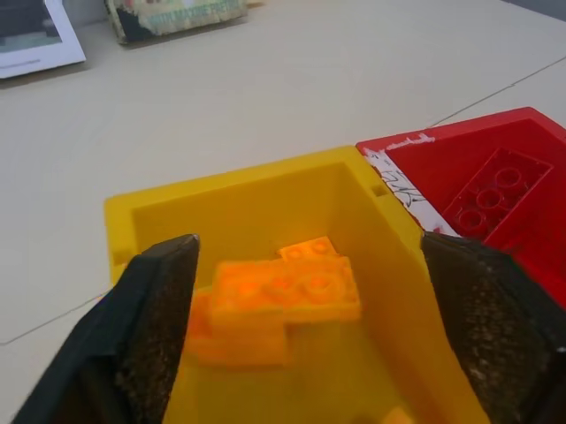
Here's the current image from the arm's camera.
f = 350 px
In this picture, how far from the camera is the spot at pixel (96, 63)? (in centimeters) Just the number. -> 39.1
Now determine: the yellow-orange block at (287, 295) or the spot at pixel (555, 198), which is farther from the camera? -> spot at pixel (555, 198)
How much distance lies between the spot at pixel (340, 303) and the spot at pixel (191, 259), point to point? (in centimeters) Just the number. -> 7.1
